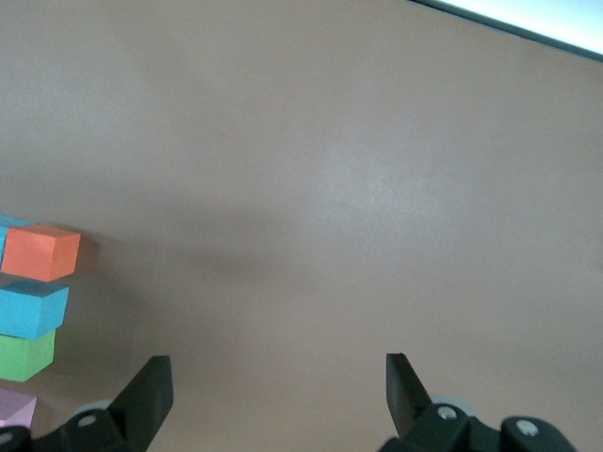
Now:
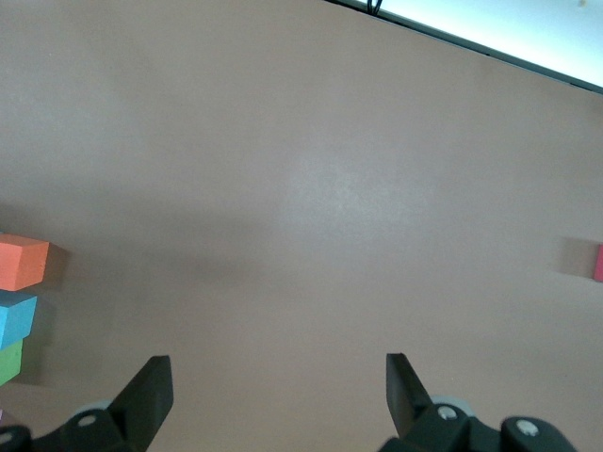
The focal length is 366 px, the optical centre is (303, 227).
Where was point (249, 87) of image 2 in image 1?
[280, 77]
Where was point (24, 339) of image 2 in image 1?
[56, 329]
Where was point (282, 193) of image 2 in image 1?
[313, 186]
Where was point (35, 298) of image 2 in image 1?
[67, 289]
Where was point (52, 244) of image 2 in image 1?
[83, 236]
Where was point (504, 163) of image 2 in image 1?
[548, 156]
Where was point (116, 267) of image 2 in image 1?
[146, 260]
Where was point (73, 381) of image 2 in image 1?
[104, 372]
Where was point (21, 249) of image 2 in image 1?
[54, 240]
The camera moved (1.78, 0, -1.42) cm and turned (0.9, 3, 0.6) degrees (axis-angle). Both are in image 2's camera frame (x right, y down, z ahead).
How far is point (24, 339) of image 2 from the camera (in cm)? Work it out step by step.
Same point in image 1: (56, 329)
Lens distortion: small
Corrected for the turn = (56, 329) rotated by (-0.9, -3, -0.6) degrees = (27, 342)
Disparity in x = 27 - 24 = 3 px, too small to triangulate
Estimated depth ≈ 52.9 cm
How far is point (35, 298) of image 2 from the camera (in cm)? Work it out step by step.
Same point in image 1: (67, 289)
Lens distortion: small
Corrected for the turn = (67, 289) rotated by (-0.9, -3, -0.6) degrees = (39, 300)
Disparity in x = 39 - 35 = 4 px, too small to triangulate
Estimated depth ≈ 52.4 cm
